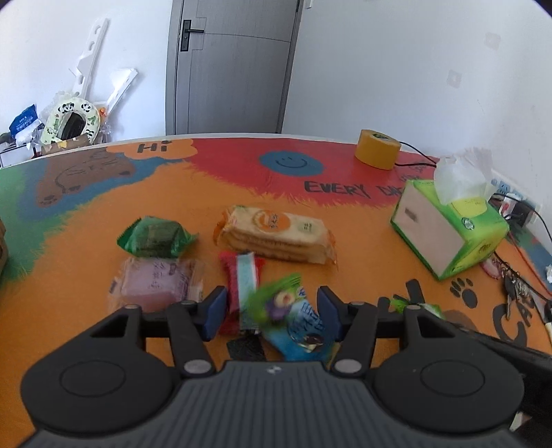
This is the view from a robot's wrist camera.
### How far is the tape roll @ <378, 148> beyond the bright mat @ <104, 241> as seen from the camera?
Approx. 20 cm.

### How far is the tissue box @ <445, 234> beyond the red bar @ <242, 283> as seen from the camera?
Approx. 4 cm.

### How far is the spot at <188, 124> beyond the dark green pack @ <155, 237> as seen from the camera?
Approx. 146 cm.

### How far is the long cracker pack @ <276, 237> beyond the pink cake @ <155, 284> as seen from the camera?
Approx. 5 cm.

### How far is the spot at <327, 20> beyond the spot at <427, 210> as seen from the camera?
Approx. 83 cm.

### How far is the spot at <307, 58> beyond the spot at <196, 176> as seen from the camera?
Approx. 104 cm.

### Who is nearer to the camera, the spot at <132, 89> or the spot at <376, 100>?
The spot at <376, 100>.

### How far is the pink cake @ <155, 284> from the dark green pack @ <155, 237>?
Approx. 4 cm.

